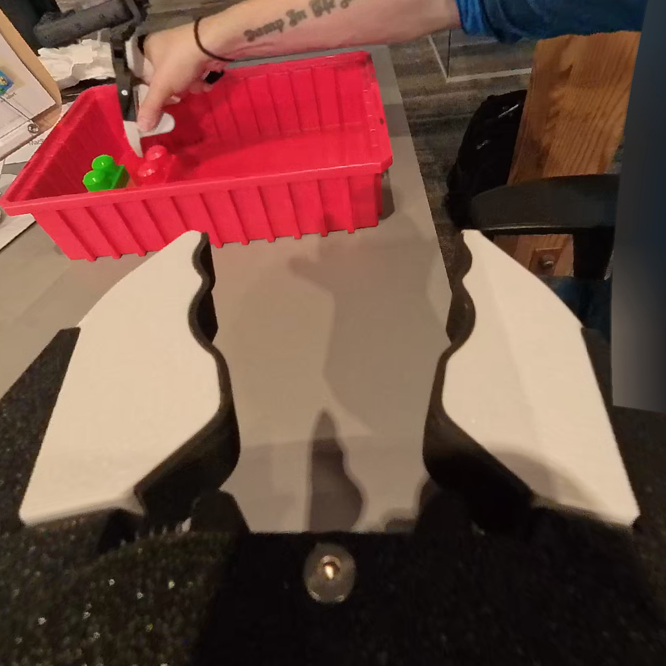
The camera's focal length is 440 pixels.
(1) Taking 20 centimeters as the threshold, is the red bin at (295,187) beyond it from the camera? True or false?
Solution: True
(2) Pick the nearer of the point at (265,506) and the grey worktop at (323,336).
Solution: The point at (265,506)
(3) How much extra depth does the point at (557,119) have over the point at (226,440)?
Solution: 82.3 centimeters
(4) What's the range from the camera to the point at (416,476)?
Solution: 35.7 centimeters
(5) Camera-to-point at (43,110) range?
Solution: 53.3 centimeters
